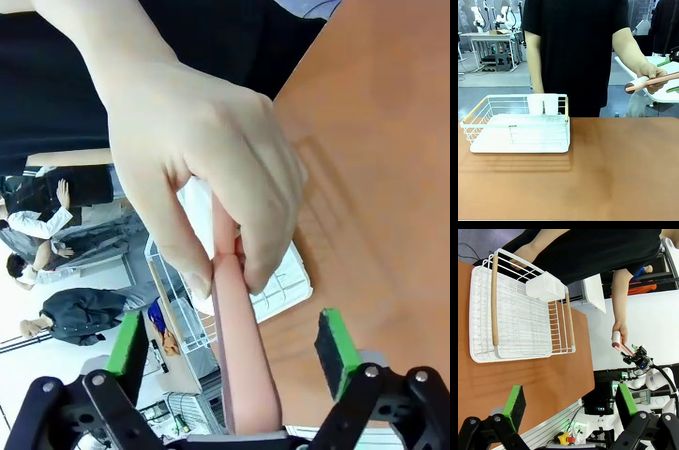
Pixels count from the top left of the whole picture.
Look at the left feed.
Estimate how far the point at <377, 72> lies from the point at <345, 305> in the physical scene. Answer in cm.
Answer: about 36.2 cm
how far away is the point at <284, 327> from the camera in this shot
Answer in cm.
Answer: about 69.4 cm
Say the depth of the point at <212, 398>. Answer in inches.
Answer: about 71.2 in
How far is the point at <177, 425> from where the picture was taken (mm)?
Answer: about 2340 mm
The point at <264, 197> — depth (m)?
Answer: about 0.183 m
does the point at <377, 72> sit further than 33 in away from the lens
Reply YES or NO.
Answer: NO
